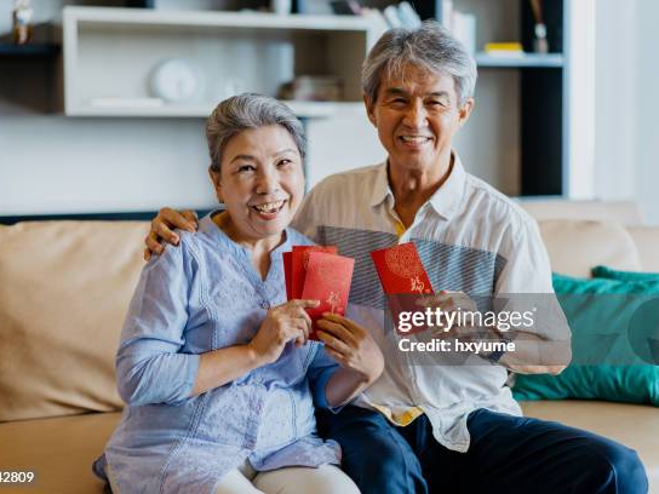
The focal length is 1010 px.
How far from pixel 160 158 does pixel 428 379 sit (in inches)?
98.0

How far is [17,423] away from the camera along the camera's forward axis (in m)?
2.34

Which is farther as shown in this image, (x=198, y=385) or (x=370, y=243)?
(x=370, y=243)

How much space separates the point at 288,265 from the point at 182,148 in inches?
103

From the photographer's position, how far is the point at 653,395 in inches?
101

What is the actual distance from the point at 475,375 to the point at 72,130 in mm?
2569

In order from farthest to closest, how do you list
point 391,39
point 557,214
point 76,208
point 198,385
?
point 76,208
point 557,214
point 391,39
point 198,385

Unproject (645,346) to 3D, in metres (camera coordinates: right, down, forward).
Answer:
(0.81, 0.26, 2.61)

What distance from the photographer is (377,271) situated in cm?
203

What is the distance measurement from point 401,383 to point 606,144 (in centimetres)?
318

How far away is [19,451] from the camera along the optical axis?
2.15 m

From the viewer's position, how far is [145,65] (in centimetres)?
418

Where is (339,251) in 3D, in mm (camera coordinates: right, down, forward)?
(22, 9, 2176)

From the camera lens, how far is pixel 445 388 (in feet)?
6.82

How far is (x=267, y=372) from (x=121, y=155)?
2535mm

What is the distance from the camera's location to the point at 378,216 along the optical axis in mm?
2158

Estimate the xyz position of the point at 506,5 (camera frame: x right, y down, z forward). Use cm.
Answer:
(86, -118, 492)

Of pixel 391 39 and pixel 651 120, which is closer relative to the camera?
pixel 391 39

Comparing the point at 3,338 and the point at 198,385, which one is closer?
the point at 198,385

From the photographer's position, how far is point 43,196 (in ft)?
13.5

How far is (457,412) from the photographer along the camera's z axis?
2.06 metres

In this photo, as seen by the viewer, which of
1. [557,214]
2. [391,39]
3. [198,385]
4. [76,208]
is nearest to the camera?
[198,385]

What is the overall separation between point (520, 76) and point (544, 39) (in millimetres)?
274
